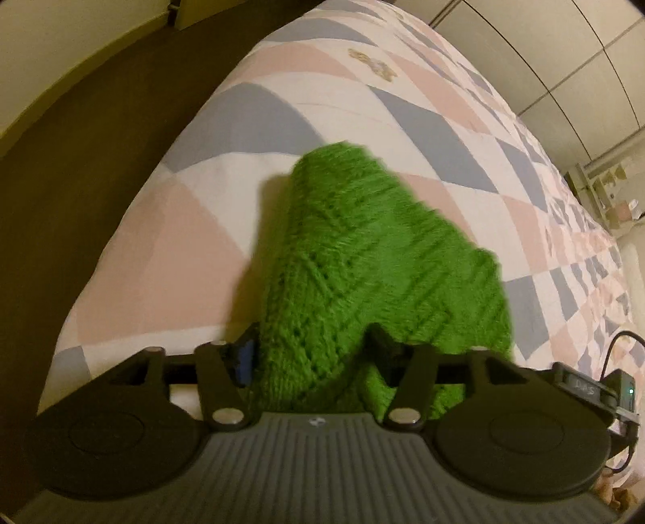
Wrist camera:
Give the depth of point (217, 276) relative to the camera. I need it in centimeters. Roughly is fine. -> 16 centimeters
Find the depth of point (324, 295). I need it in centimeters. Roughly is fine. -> 12 centimeters
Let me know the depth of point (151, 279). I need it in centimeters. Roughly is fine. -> 15 centimeters
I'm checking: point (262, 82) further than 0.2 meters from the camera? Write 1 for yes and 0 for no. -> 1
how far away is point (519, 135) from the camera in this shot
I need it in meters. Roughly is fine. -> 0.74 meters
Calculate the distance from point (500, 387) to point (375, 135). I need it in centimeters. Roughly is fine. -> 25 centimeters
